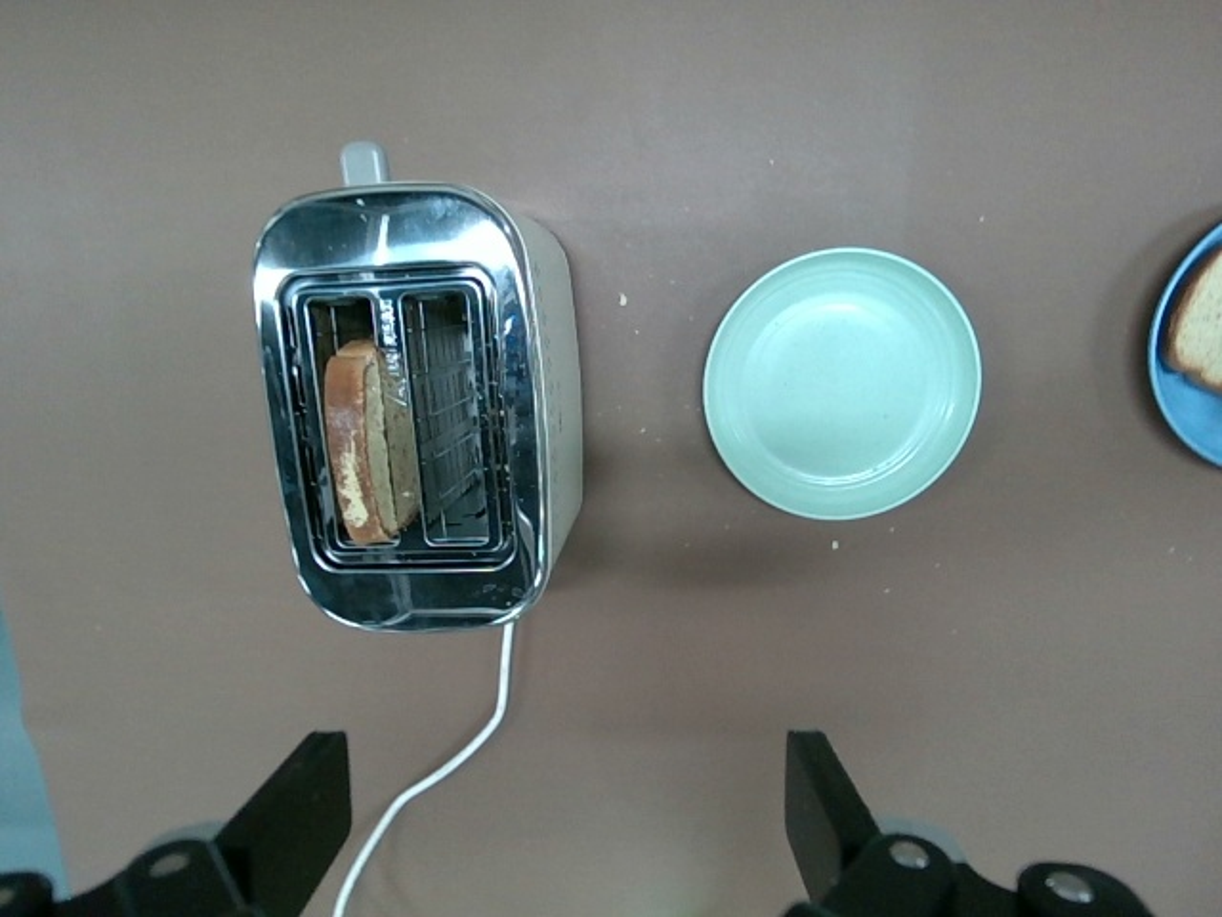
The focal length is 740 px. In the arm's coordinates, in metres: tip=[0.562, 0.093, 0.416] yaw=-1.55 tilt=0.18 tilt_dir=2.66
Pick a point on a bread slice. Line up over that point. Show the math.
Bread slice: at (371, 438)
Where the gripper would land: (652, 410)
Offset right in the image: about -0.130 m
Offset up in the image: about 0.026 m (measured parallel to the ground, though from here the point appears below the landing spot)
Image right, in the arm's axes = (cos(yaw), sin(yaw)) = (cos(-1.55), sin(-1.55)) = (0.021, -1.000)
Image up, in the arm's axes = (-sin(yaw), cos(yaw)) = (1.000, 0.021)
Move = offset right * image right + offset up * image up = -0.130 * (0.021, -1.000) + 0.026 * (1.000, 0.021) = (0.023, 0.131) m
Goal = tip + move = (0.562, 0.093) + (0.023, 0.131) = (0.585, 0.224) m
Length of the move = sqrt(0.023^2 + 0.131^2) = 0.133 m
Lined up before moving (within 0.02 m)? 0.133 >= 0.02, so no
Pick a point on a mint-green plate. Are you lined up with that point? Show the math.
Mint-green plate: at (842, 371)
Where the gripper would land: (652, 410)
Offset right in the image: about 0.143 m
Offset up in the image: about 0.031 m
Image right, in the arm's axes = (cos(yaw), sin(yaw)) = (cos(-1.55), sin(-1.55)) = (0.021, -1.000)
Image up, in the arm's axes = (-sin(yaw), cos(yaw)) = (1.000, 0.021)
Move = offset right * image right + offset up * image up = 0.143 * (0.021, -1.000) + 0.031 * (1.000, 0.021) = (0.034, -0.142) m
Goal = tip + move = (0.562, 0.093) + (0.034, -0.142) = (0.596, -0.049) m
Length of the move = sqrt(0.034^2 + (-0.142)^2) = 0.146 m
Lined up (within 0.02 m)? 0.146 >= 0.02, so no
